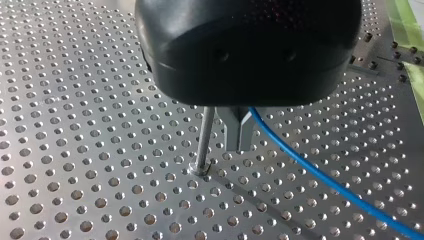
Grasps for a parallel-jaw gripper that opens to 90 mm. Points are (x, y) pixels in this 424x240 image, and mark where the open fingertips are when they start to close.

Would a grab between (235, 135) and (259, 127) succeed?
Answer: No

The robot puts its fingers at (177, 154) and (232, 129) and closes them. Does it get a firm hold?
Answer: Yes

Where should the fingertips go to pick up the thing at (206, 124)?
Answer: [[196, 125], [215, 150]]

